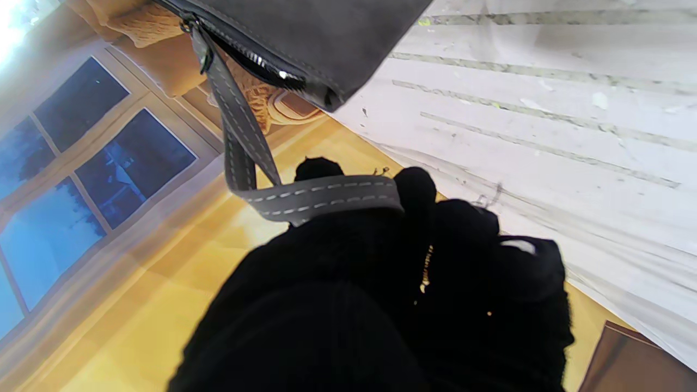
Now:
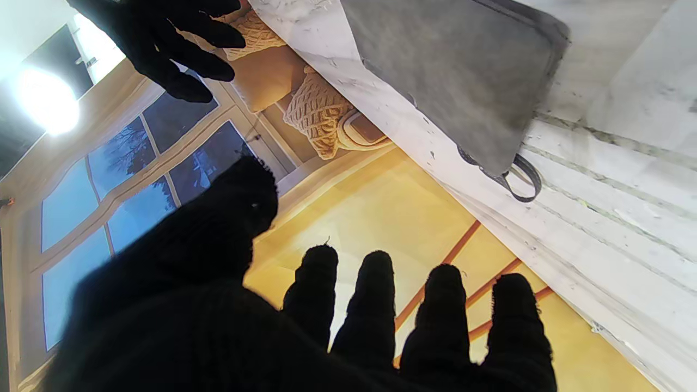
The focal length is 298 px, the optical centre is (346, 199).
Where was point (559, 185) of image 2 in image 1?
[475, 94]
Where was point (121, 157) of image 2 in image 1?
[9, 164]
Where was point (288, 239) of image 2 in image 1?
[227, 219]
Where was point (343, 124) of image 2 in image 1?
[274, 101]
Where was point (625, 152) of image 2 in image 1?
[520, 29]
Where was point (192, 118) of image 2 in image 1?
[98, 110]
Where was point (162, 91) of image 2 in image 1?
[57, 86]
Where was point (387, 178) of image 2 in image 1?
[323, 147]
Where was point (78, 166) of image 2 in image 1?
out of view
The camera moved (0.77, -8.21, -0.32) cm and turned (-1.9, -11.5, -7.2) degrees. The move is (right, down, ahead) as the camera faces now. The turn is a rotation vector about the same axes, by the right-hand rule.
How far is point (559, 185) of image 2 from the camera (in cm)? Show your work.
Match in image 1: (475, 94)
Lens distortion: small
Without the rotation = (475, 94) rotated by (1.9, 11.5, 7.2) degrees = (571, 92)
Parallax in y = 92 - 185 = -93 px
Pixels from centre = 92 - 199 = -107 px
Depth = (focal length · move down - pixels from centre · move ahead) / parallax = (298 · (-8.21) - (-107) · (-0.32)) / (-93) = (-2446.58 - 34.24) / (-93) = -2480.82 / (-93) = 26.7 cm
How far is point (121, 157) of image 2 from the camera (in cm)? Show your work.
Match in image 1: (9, 164)
Lens distortion: too large to triangulate
Estimated depth ≈ 82.6 cm
